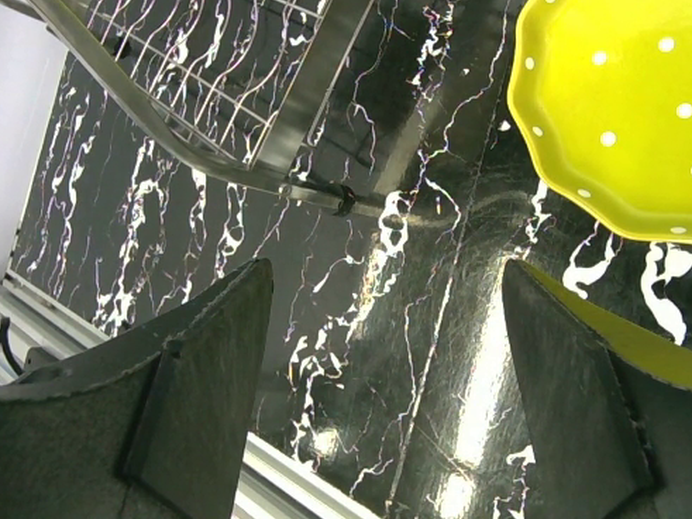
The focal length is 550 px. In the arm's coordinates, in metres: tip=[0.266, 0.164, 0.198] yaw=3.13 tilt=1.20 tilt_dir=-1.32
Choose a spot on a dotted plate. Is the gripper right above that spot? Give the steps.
Dotted plate: at (672, 92)
Where the gripper would land: (579, 304)
Gap right in the picture ≈ 0.061 m
Gap up in the picture ≈ 0.104 m
Picture right, in the arm's axes = (cos(yaw), sin(yaw)) = (cos(3.13), sin(3.13)) = (-1.000, 0.012)
Picture up, in the arm's axes = (-sin(yaw), cos(yaw)) = (-0.012, -1.000)
Move = gap right × picture right + gap up × picture up = 0.061 × (-1.000, 0.012) + 0.104 × (-0.012, -1.000) = (-0.062, -0.103) m
Target = tip + move = (0.266, 0.164) + (-0.062, -0.103) = (0.204, 0.061) m
Length of the move = √((-0.062)² + (-0.103)²) = 0.120 m
Lined up (within 0.02 m)? 0.120 ≥ 0.02, so no
